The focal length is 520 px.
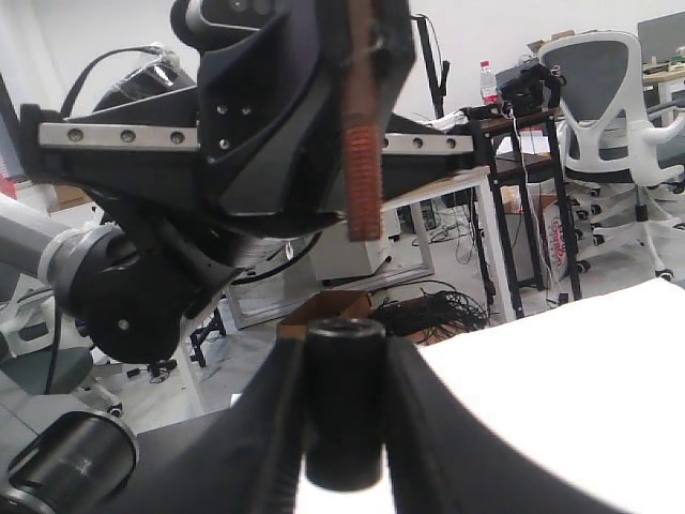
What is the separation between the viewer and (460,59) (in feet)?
12.712

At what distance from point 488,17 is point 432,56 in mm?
2221

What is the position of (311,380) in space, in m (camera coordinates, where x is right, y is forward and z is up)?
(-0.007, 0.107, -0.030)

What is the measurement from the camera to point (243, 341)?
2.699 metres

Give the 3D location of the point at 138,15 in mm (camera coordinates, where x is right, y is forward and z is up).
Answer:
(-1550, 3978, 1632)

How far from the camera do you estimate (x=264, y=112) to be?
0.153 metres

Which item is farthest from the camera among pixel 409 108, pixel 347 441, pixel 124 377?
pixel 409 108

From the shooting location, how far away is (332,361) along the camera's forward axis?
0.344 ft

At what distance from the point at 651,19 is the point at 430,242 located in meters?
2.201

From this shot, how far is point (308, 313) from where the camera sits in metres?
2.230

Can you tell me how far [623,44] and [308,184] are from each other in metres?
2.167

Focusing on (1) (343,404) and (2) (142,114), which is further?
(2) (142,114)

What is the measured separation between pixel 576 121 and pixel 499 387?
1.957 metres

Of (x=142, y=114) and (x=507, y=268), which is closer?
(x=142, y=114)

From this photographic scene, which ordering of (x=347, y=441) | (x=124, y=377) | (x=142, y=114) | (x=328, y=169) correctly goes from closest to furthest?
(x=347, y=441) → (x=328, y=169) → (x=142, y=114) → (x=124, y=377)

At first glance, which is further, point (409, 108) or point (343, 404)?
point (409, 108)

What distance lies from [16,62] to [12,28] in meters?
0.260

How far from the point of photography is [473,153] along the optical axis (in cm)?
22.0

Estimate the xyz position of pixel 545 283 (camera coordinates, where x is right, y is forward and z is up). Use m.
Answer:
(0.877, 2.300, -0.221)

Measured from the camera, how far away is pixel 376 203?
4.69 inches

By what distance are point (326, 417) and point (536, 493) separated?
4.9 cm

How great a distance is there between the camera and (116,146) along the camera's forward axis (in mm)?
170

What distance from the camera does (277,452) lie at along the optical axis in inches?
3.04
